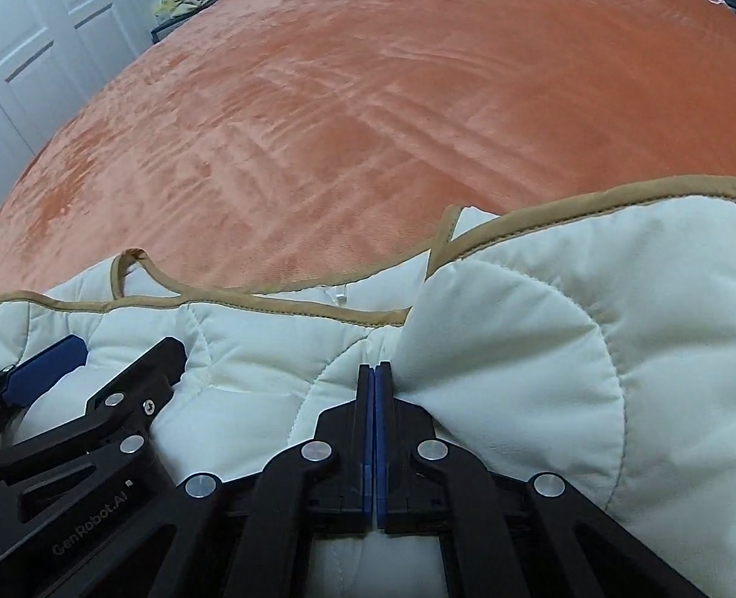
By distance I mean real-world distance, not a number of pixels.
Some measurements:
**Question:** What is the Euclidean distance between pixel (416,105) and pixel (99,420)? Tell me briefly.
**Answer:** Estimated: 226 millimetres.

**Question:** What is the distance between the camera and pixel (468,60)? Answer in a sentence.
**Answer:** The depth is 233 millimetres.

**Question:** Pixel (406,74) or pixel (496,126), which one's closer? Answer in a sentence.
**Answer:** I'd say pixel (496,126).

**Question:** please estimate depth for pixel (439,488)
Answer in a sentence.
**Answer:** It's about 68 millimetres away.

**Question:** How far is pixel (99,420) from me, looking through this camera? Tell me briefly.
**Answer:** 82 millimetres from the camera.

